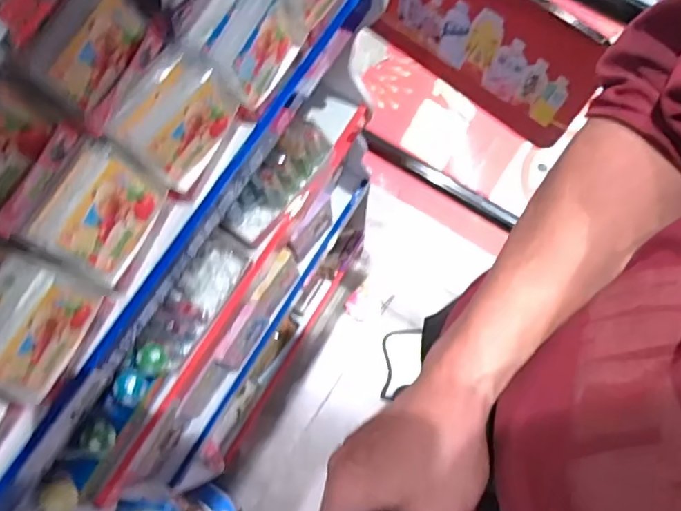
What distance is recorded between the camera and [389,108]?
144.2cm

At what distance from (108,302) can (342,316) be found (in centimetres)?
89.7

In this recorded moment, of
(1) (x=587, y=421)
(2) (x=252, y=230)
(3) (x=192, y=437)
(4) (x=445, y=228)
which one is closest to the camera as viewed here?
(1) (x=587, y=421)

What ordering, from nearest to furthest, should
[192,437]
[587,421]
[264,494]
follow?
1. [587,421]
2. [192,437]
3. [264,494]

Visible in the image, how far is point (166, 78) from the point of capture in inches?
16.80

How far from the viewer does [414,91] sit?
4.757 ft

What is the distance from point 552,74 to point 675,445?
0.50 meters

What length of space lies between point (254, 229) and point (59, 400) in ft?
1.05

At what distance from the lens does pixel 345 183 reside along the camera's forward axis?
956mm

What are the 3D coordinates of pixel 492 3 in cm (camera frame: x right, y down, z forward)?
(16.7, -27.8, 60.1)

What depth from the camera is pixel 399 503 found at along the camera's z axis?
0.28m

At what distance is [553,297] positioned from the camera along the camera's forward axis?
29.8 centimetres

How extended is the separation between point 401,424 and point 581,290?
122 mm

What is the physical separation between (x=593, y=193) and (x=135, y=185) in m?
0.33

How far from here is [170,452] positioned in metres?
0.80

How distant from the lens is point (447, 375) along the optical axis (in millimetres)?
292

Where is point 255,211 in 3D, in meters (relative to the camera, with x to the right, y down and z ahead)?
(-0.107, -0.055, 0.686)

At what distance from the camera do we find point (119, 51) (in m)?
0.39

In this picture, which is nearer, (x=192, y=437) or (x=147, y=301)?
(x=147, y=301)

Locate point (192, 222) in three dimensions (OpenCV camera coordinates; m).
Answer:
(-0.129, -0.029, 0.473)

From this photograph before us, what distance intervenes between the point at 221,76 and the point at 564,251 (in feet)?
0.97

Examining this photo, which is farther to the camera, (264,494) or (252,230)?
(264,494)

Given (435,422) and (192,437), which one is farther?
(192,437)
